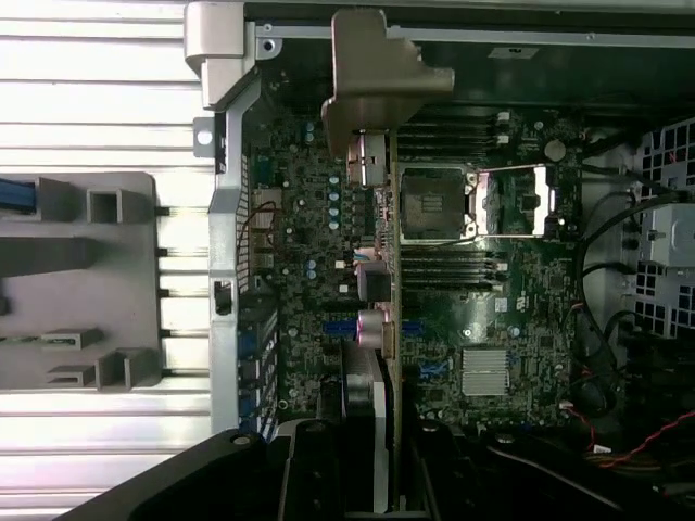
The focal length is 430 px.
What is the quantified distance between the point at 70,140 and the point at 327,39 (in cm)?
30.0

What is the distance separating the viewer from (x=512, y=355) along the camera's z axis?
409 mm

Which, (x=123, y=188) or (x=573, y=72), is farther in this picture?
(x=123, y=188)

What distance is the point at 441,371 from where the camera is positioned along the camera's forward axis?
408mm

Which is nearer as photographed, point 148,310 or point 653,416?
point 653,416

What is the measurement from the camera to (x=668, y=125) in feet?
1.251

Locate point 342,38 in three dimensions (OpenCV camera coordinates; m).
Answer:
(-0.001, -0.052, 0.098)

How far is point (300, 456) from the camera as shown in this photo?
9.2cm

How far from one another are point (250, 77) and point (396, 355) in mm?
202

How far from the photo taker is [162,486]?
0.263ft

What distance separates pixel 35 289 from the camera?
40.7cm

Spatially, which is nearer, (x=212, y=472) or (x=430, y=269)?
(x=212, y=472)

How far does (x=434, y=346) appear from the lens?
1.335 feet

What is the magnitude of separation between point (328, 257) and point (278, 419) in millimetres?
162

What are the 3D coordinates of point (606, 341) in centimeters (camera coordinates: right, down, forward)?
(24.1, 7.1, 39.4)

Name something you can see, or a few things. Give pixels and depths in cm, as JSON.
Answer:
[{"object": "metal bracket", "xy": [380, 76], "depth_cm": 9.6}, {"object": "gpu", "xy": [377, 403], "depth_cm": 11.6}, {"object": "CPU socket", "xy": [434, 200], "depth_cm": 39.6}]

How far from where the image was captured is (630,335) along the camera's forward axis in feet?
1.211

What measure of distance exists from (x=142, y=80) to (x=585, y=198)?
17.26 inches
